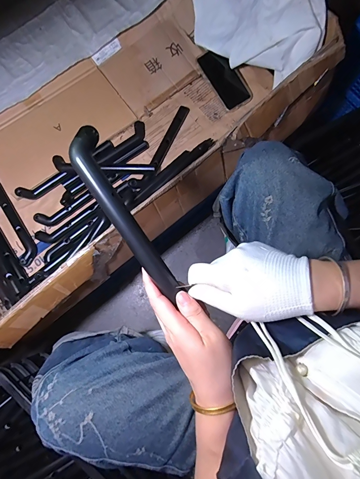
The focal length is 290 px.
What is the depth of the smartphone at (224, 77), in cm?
72.9
